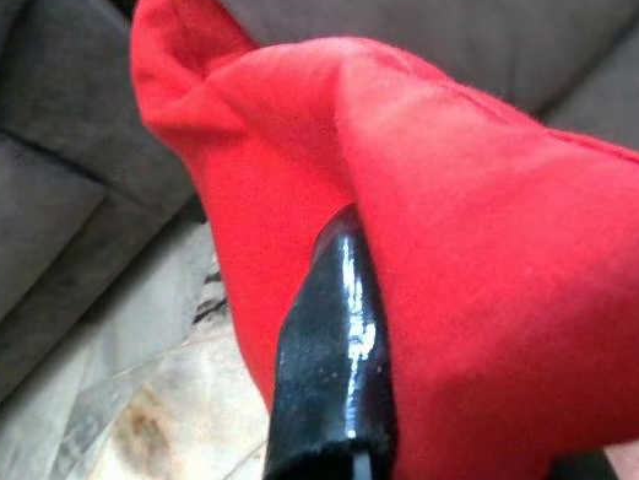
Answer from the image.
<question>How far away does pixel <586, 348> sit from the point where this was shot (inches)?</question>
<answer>Approx. 2.5 in</answer>
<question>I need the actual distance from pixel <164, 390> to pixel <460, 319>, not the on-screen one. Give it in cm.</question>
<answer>Approx. 93.3 cm</answer>
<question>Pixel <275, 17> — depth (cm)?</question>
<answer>Approx. 22.5 cm</answer>
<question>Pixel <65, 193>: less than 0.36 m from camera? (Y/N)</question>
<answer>N</answer>
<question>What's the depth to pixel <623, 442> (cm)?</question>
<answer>Approx. 6.9 cm</answer>
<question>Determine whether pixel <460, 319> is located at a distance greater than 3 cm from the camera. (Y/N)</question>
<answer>Y</answer>
